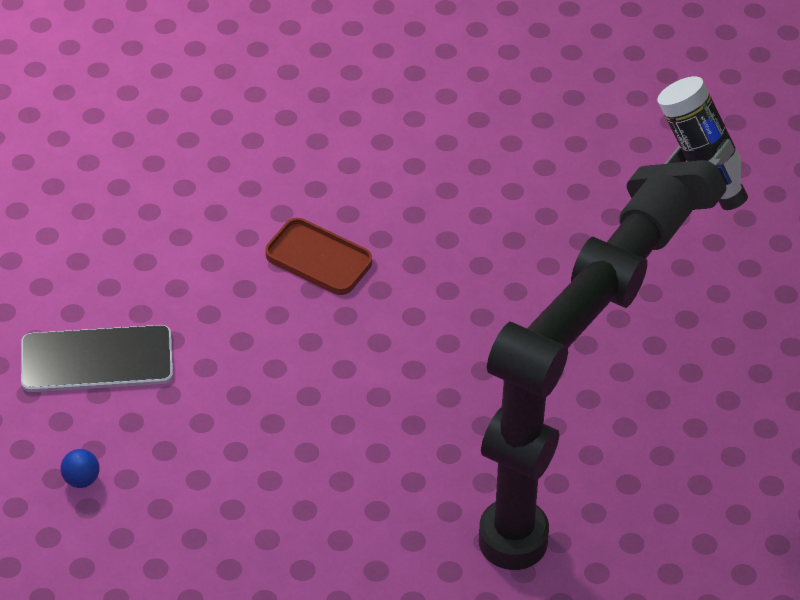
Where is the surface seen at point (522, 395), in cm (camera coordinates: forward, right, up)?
(256.5, 11.4, -8.9)

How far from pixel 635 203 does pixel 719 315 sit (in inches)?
10.89

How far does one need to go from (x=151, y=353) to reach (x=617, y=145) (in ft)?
1.972

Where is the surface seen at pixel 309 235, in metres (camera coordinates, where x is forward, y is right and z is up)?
(3.040, -0.100, 0.071)

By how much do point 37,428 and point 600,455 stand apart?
58.6 centimetres

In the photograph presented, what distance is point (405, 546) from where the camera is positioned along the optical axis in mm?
2776

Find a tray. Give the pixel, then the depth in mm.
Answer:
[319, 256], 3020 mm

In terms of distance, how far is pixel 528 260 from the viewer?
3023 millimetres

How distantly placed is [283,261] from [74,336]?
0.244 meters

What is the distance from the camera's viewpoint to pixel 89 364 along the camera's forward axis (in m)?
2.913

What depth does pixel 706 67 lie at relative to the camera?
10.556 feet

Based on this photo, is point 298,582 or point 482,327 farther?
point 482,327

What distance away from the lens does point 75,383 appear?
289.6 cm

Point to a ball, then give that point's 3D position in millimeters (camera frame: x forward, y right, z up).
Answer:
(80, 468), at (2791, -324, -171)

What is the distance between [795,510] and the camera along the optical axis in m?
2.809

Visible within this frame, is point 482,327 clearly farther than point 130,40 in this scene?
No

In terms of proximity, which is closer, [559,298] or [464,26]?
[559,298]

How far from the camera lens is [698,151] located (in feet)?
9.245

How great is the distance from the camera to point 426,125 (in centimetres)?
315.3
